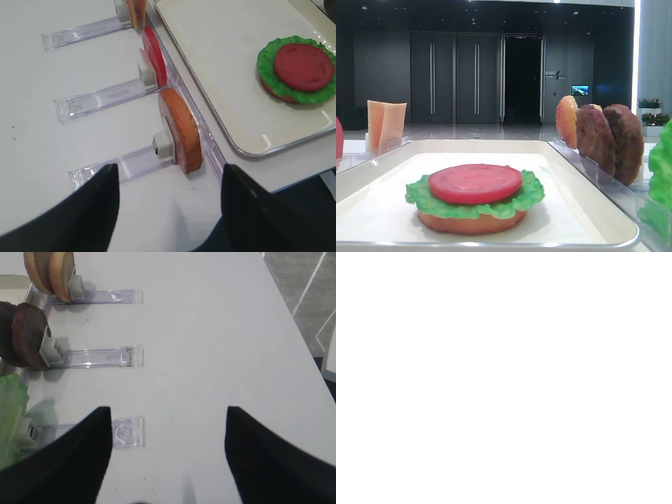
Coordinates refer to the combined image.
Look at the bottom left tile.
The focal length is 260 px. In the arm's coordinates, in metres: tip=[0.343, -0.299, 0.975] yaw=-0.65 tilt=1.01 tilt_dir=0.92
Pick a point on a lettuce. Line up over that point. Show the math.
Lettuce: at (10, 414)
Spot straight below the gripper: (166, 498)
Error right in the picture ≈ -0.148 m
Error up in the picture ≈ 0.059 m
Picture right, in the arm's axes = (cos(yaw), sin(yaw)) = (cos(-0.65), sin(-0.65)) = (0.796, -0.605)
Picture up, in the arm's axes = (-sin(yaw), cos(yaw)) = (0.605, 0.796)
Move = error right × picture right + error up × picture up = -0.148 × (0.796, -0.605) + 0.059 × (0.605, 0.796) = (-0.082, 0.137) m
Goal = tip + move = (0.343, -0.299) + (-0.082, 0.137) = (0.261, -0.162) m
Distance to move = √((-0.082)² + 0.137²) = 0.160 m
Lined up to begin with (within 0.02 m)? 0.160 ≥ 0.02, so no
